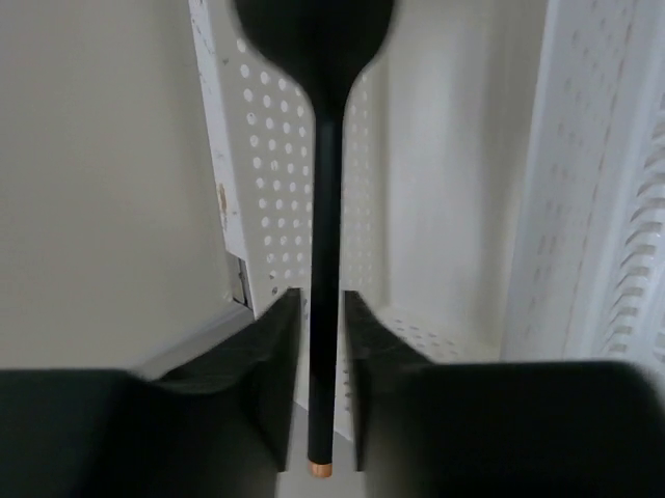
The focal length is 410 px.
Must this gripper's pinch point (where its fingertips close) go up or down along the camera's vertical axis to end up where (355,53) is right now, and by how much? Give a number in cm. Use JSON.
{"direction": "up", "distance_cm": 6.6}

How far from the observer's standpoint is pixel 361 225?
0.779 feet

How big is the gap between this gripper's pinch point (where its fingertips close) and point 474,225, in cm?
9.9

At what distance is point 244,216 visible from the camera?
7.54 inches

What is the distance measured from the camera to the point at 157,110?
0.355 m

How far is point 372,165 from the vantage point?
23.1 centimetres

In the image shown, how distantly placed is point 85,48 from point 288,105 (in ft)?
0.724

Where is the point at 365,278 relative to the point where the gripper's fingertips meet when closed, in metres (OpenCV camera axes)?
(0.024, -0.002, 0.094)

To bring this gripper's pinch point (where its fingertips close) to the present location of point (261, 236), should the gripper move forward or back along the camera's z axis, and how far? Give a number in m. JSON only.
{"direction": "forward", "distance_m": 0.047}

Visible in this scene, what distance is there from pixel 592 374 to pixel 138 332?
43.8cm

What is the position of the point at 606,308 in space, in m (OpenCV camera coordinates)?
(0.092, 0.018, 0.137)

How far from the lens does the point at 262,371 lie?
0.088 meters

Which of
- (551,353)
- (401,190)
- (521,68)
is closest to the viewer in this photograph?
(551,353)

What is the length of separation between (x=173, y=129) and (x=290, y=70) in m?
0.308

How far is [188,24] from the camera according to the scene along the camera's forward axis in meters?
0.333

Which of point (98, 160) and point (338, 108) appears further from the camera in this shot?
point (98, 160)

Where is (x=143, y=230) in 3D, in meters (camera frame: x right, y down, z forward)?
(-0.179, -0.023, 0.379)

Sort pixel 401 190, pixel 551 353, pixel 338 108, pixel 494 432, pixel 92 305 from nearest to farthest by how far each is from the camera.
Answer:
pixel 494 432, pixel 338 108, pixel 551 353, pixel 401 190, pixel 92 305

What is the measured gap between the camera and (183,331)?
44.5 cm

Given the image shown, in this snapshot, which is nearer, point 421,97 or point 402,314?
point 421,97

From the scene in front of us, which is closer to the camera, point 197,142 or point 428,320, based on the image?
point 428,320

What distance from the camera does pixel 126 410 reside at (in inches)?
1.56

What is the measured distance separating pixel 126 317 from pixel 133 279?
39mm

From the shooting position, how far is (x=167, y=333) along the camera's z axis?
16.99 inches

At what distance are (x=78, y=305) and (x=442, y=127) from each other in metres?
0.337

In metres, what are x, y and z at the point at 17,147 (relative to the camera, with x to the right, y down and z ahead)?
(-0.230, -0.077, 0.290)

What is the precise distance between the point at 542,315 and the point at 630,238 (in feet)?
0.127
